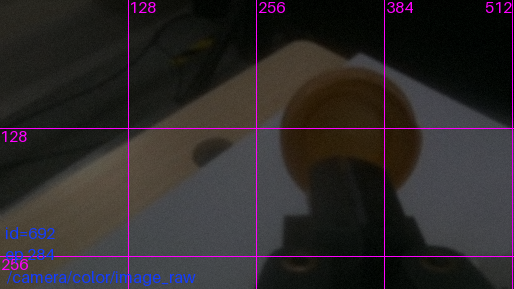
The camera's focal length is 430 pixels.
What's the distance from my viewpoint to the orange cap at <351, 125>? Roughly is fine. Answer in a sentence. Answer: Along the camera's viewing axis, the orange cap at <351, 125> is 154 millimetres out.
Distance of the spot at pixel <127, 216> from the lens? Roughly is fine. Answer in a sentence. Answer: The spot at pixel <127, 216> lies at roughly 435 millimetres from the camera.
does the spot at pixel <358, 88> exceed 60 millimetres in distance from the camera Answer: yes
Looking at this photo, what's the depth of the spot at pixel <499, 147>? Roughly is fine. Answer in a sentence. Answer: In camera coordinates, the spot at pixel <499, 147> has a depth of 463 millimetres.
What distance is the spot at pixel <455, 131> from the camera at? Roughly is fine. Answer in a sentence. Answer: Relative to the camera, the spot at pixel <455, 131> sits at a depth of 482 millimetres.
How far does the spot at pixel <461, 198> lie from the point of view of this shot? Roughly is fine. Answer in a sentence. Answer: The estimated depth of the spot at pixel <461, 198> from the camera is 415 millimetres.
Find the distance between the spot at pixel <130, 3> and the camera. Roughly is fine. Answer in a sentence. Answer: From the viewpoint of this photo, the spot at pixel <130, 3> is 2011 millimetres away.
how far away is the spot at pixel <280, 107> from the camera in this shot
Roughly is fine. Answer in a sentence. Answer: Looking through the camera, the spot at pixel <280, 107> is about 544 millimetres away.
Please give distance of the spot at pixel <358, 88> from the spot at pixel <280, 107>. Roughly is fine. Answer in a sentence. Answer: The segment joining the spot at pixel <358, 88> and the spot at pixel <280, 107> has a length of 398 millimetres.
